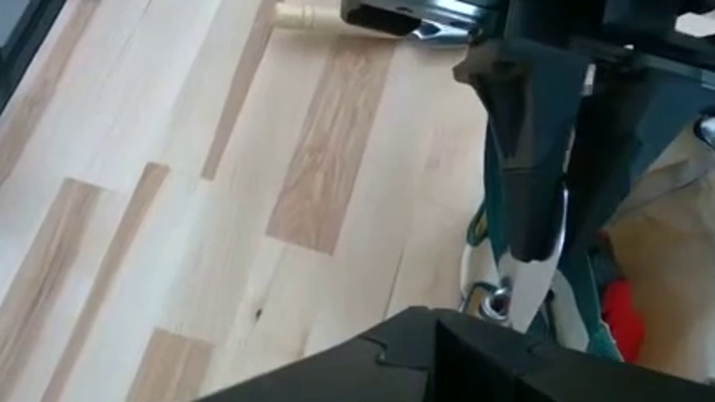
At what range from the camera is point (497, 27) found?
0.614 ft

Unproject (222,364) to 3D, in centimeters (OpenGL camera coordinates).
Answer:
(-8.1, -9.8, -31.9)

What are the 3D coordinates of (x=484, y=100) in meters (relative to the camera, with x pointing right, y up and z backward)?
(0.051, 0.040, -0.218)

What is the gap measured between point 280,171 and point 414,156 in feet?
0.310

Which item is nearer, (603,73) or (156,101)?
(603,73)

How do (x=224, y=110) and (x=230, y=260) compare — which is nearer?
(x=230, y=260)

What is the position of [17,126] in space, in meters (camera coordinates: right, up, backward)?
(-0.220, 0.048, -0.361)

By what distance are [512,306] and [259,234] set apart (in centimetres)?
19.6

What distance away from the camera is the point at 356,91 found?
0.400 m

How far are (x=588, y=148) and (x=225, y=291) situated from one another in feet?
0.752

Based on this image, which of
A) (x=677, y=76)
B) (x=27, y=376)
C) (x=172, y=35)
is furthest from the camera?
(x=172, y=35)

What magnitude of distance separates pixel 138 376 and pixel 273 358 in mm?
78

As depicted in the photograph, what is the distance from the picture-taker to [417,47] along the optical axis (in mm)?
420

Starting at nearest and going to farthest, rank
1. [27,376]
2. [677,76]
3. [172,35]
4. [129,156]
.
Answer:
1. [677,76]
2. [27,376]
3. [129,156]
4. [172,35]

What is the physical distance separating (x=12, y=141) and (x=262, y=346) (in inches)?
8.23

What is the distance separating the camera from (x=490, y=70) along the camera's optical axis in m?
0.193

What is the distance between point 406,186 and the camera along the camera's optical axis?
376 millimetres

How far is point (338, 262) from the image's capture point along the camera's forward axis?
351 mm

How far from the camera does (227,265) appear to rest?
342mm

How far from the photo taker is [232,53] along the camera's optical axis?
400mm

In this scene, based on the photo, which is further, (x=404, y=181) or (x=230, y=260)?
(x=404, y=181)

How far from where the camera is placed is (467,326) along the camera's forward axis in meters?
0.086

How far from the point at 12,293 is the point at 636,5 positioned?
13.78 inches
